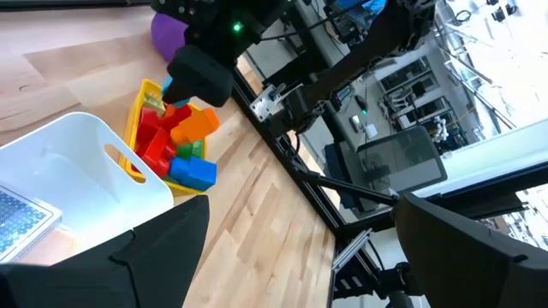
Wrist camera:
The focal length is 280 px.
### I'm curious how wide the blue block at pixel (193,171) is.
Best guess: 3.9 cm.

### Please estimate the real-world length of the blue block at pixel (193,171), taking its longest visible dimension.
Somewhere around 5.9 cm.

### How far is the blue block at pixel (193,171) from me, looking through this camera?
It's about 35.3 cm away.

